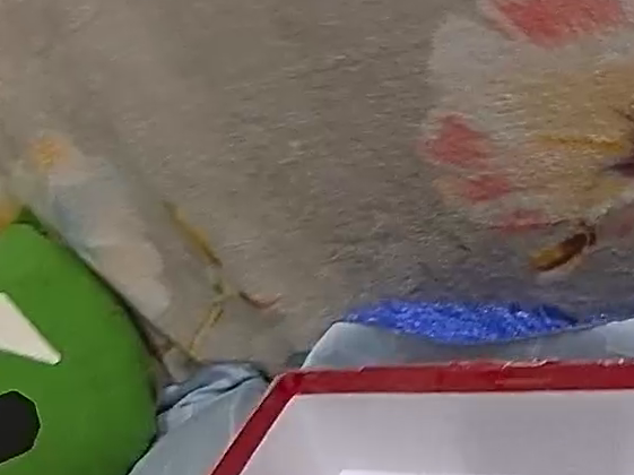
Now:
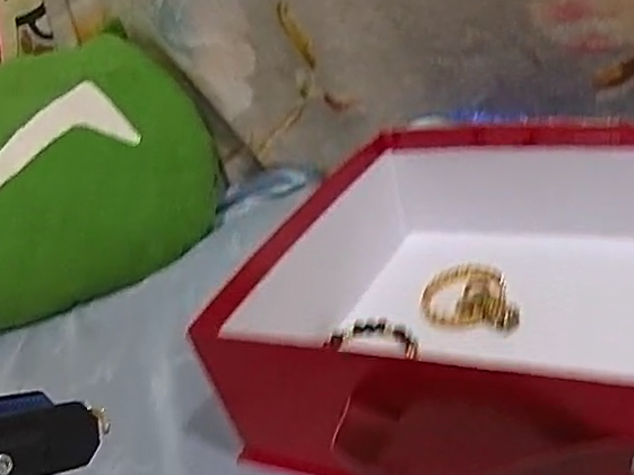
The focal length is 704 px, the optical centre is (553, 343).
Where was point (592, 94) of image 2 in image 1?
[533, 276]
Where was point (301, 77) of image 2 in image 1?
[211, 274]
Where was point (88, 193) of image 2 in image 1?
hidden
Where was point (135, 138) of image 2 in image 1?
[54, 357]
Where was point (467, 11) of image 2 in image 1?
[368, 195]
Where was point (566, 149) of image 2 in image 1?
[490, 394]
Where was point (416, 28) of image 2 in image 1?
[317, 218]
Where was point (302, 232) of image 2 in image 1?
out of view
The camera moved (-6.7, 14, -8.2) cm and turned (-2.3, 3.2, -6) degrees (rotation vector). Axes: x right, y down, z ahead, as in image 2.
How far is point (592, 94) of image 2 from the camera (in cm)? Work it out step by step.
Match in image 1: (533, 276)
Lens distortion: too large to triangulate
Estimated depth ≈ 55.8 cm
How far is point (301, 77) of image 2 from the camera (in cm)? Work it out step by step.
Match in image 1: (211, 274)
Lens distortion: too large to triangulate
Estimated depth ≈ 59.0 cm
